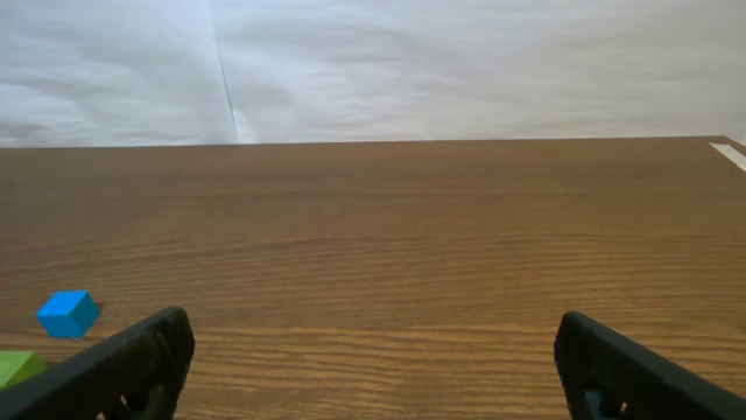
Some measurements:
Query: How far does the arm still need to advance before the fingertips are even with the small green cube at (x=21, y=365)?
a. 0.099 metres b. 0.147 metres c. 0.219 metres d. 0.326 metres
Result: a.
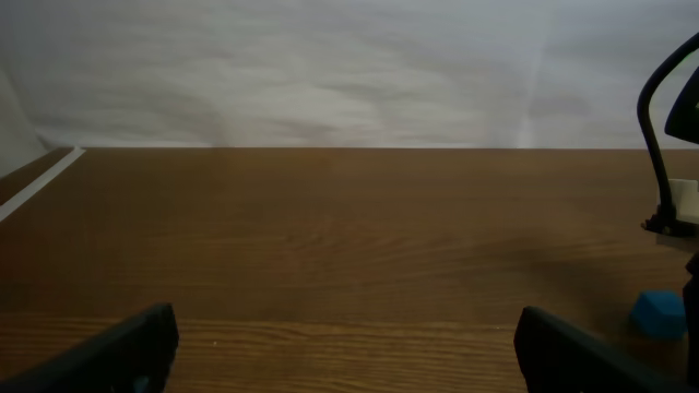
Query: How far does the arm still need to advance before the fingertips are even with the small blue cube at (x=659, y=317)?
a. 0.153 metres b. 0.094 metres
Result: a.
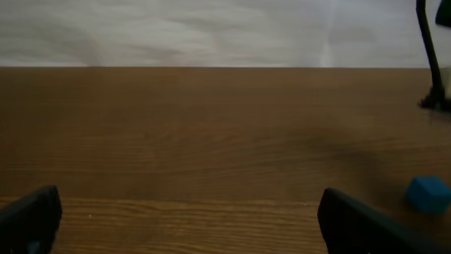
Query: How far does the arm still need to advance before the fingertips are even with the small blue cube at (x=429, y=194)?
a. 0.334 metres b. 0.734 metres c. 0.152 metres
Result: c.
